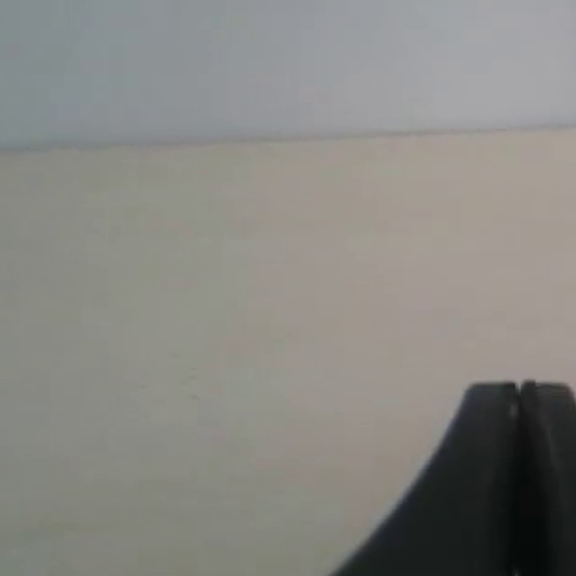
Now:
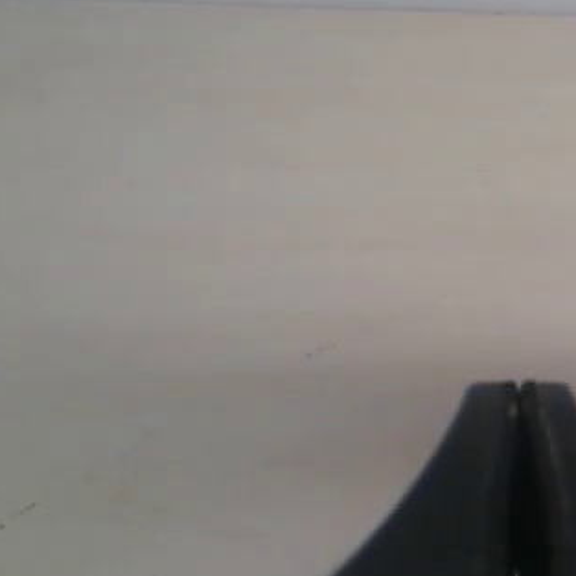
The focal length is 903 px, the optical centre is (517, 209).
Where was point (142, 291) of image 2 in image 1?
out of view
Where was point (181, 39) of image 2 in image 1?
out of view
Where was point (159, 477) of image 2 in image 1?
out of view
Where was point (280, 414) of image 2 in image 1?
out of view
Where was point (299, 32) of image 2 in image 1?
out of view
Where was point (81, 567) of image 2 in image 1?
out of view
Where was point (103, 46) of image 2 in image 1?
out of view
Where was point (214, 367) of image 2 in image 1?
out of view
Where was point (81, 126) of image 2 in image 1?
out of view
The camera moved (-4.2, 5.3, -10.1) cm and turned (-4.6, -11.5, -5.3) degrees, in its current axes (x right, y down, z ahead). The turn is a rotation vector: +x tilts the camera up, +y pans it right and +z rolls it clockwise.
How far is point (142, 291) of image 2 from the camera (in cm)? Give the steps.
Same point in image 1: out of view, so can't triangulate
Estimated depth: about 39.0 cm
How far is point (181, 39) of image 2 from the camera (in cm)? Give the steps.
Same point in image 1: out of view, so can't triangulate
Estimated depth: about 59.5 cm
